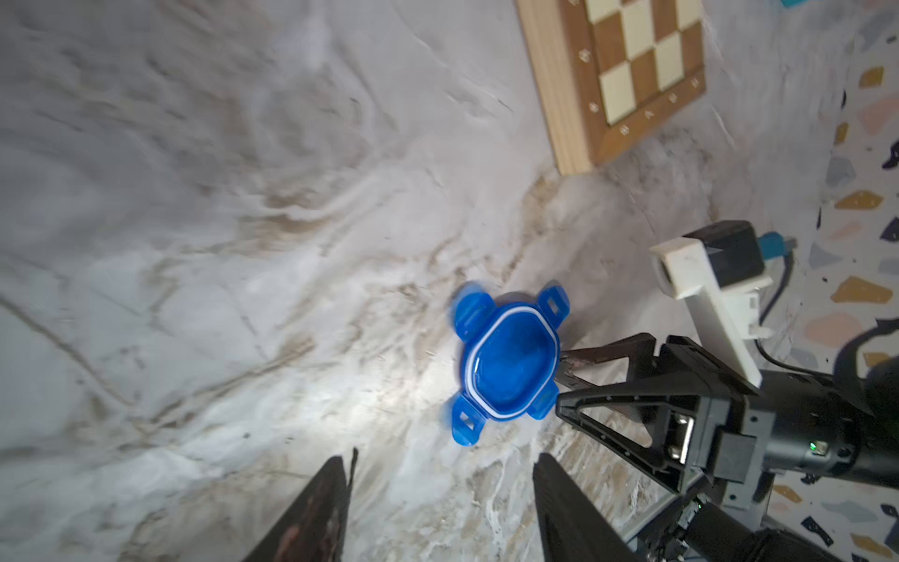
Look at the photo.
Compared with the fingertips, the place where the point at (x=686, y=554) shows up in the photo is lower.
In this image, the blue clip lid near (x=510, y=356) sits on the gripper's right.
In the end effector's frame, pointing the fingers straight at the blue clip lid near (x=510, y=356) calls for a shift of 49 millimetres to the right and 58 millimetres down.
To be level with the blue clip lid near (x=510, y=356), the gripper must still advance 127 millimetres.
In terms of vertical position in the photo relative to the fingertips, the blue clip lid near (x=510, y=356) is further up.
